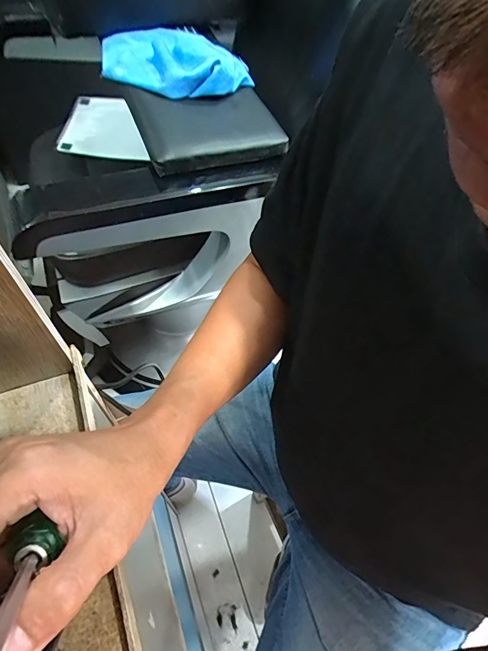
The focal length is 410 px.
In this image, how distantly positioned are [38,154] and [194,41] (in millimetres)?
417

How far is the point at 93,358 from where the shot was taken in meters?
1.191

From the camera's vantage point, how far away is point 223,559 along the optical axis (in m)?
1.030

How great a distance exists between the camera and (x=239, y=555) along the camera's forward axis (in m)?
1.040

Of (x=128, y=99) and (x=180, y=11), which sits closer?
(x=128, y=99)

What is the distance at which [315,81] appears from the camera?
2.360 feet

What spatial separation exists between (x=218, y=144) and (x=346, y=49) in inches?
14.50

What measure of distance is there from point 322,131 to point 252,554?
1038 mm

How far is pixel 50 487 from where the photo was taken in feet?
0.645

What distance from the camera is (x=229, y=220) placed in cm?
68.0

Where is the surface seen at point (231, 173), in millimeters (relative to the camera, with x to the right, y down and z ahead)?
(-19, -237, 636)

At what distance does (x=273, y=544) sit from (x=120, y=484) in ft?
3.218

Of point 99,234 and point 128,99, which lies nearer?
point 99,234

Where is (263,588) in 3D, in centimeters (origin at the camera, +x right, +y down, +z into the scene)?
(4.8, 64.7, 100.3)

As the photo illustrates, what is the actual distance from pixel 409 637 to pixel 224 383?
396mm

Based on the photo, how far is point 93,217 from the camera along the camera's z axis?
0.560 metres

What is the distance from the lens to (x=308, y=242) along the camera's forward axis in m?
0.347

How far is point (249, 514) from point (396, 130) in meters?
1.044

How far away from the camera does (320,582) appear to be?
51.5cm

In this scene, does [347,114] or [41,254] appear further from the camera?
[41,254]

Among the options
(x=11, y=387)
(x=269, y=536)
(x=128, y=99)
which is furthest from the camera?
(x=269, y=536)

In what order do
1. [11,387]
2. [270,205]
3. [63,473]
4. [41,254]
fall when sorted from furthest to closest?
[41,254] > [270,205] > [11,387] > [63,473]

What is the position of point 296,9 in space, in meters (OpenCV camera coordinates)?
(0.098, -0.585, 0.756)
